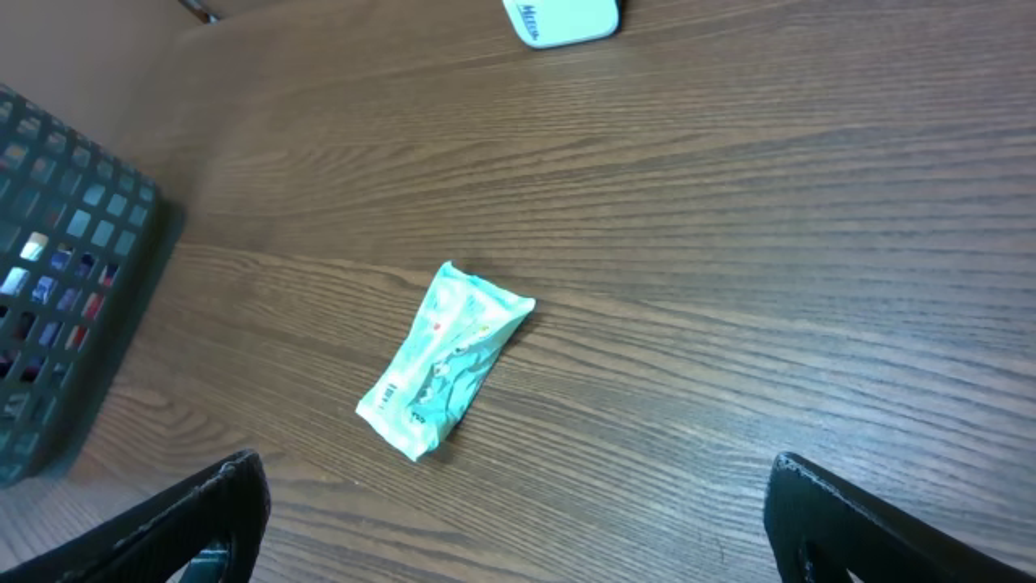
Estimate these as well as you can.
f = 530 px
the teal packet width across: 56 millimetres
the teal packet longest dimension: 119 millimetres
